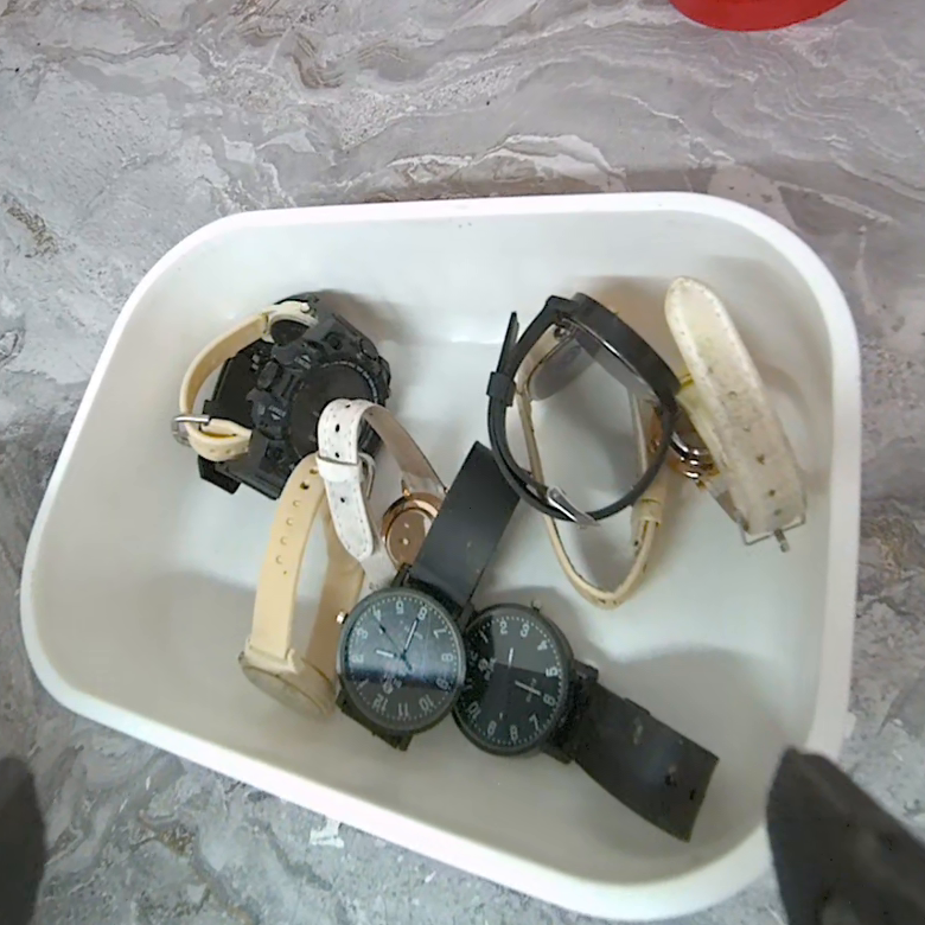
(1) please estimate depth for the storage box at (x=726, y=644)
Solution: 22.7 centimeters
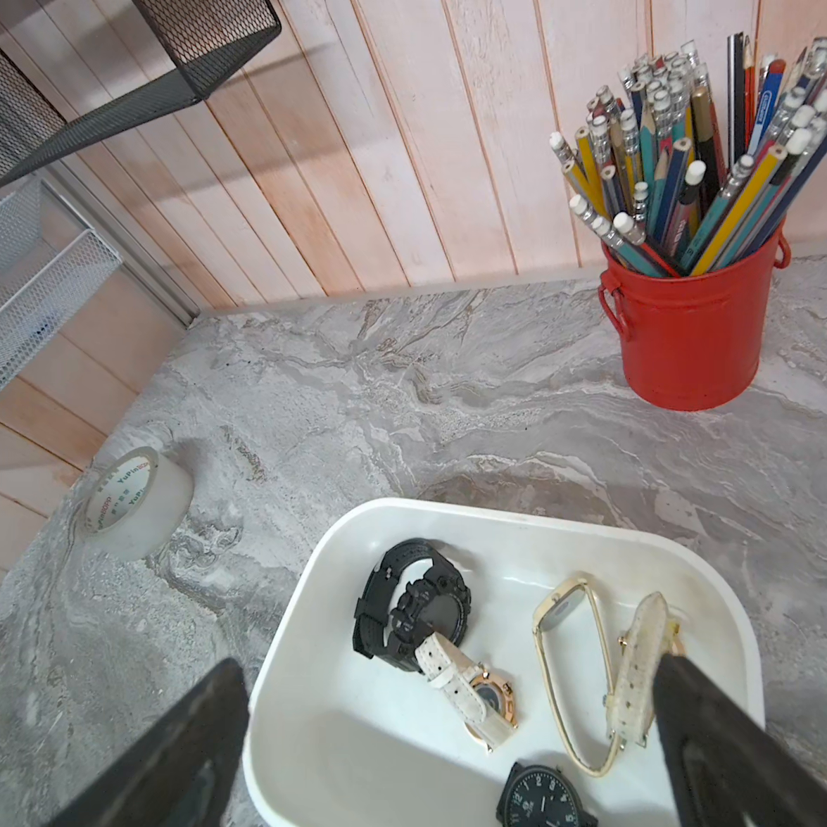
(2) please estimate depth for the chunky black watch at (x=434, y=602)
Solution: 28.3 centimeters
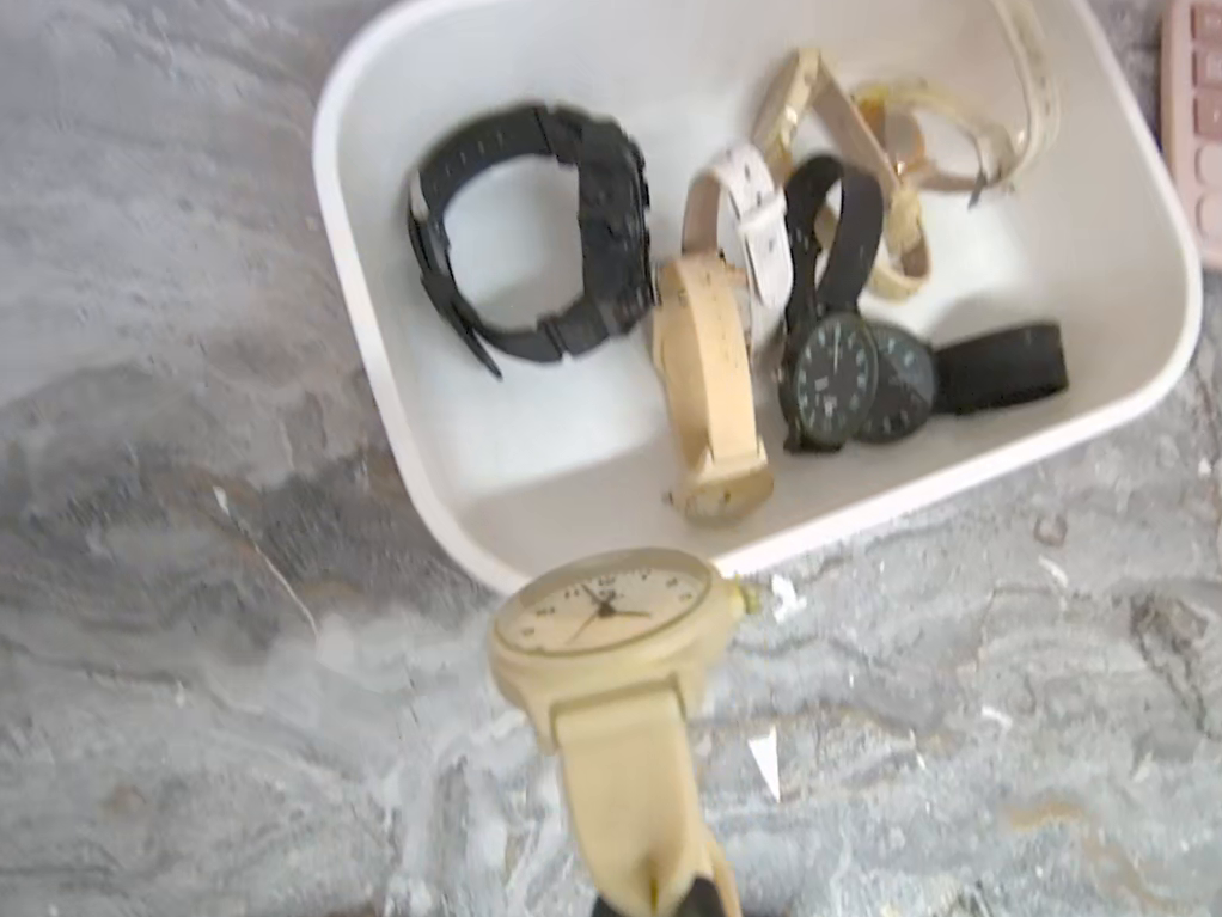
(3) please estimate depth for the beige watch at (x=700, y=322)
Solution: 22.4 centimeters
